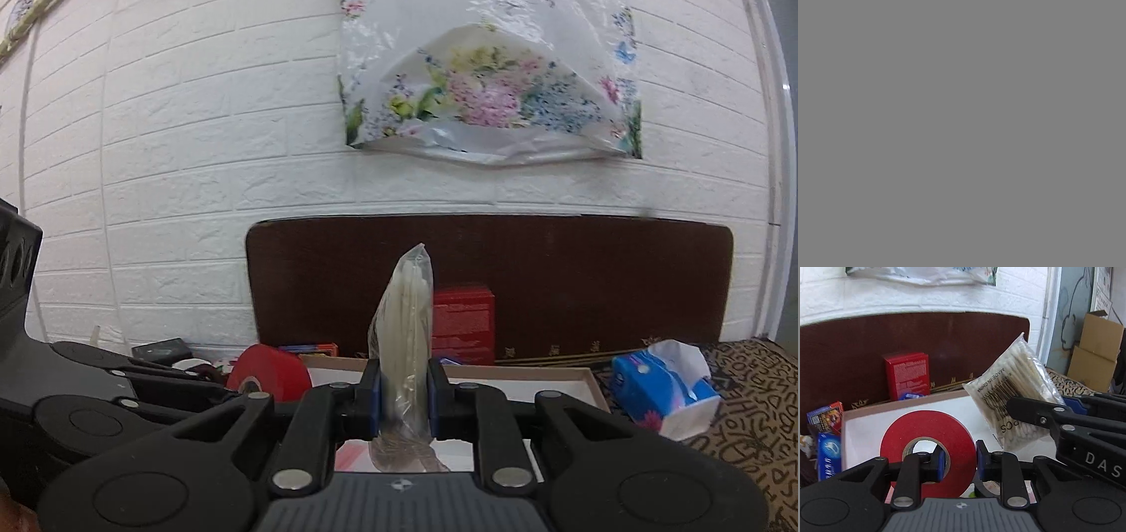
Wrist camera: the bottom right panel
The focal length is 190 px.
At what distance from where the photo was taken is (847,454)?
0.190m

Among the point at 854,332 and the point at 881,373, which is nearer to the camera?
the point at 854,332

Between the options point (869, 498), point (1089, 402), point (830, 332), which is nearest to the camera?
point (869, 498)

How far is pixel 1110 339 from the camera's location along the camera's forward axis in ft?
2.900

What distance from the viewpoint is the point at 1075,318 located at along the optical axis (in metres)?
1.041

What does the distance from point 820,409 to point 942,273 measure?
39.2 centimetres

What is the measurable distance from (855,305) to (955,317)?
244 millimetres

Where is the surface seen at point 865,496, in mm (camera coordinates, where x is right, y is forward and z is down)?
(-36, 59, 36)

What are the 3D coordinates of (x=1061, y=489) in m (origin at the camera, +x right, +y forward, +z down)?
(0.037, 0.061, 0.034)

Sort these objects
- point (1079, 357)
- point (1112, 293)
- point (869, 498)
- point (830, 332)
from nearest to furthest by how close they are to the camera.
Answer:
1. point (869, 498)
2. point (830, 332)
3. point (1079, 357)
4. point (1112, 293)

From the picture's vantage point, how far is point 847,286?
0.279m

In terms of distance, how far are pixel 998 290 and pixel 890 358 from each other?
405 millimetres

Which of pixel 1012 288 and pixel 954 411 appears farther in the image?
pixel 1012 288

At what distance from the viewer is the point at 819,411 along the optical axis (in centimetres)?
31.4

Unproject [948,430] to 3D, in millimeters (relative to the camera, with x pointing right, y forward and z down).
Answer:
(-8, 113, 18)

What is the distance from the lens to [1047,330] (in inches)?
32.22

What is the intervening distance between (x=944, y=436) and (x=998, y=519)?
6.6cm

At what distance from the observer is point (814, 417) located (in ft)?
1.007

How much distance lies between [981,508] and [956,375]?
1.612 feet

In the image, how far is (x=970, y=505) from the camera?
60 mm

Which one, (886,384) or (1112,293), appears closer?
(886,384)

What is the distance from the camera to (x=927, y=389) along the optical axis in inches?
17.50

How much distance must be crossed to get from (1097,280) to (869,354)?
5.708 ft
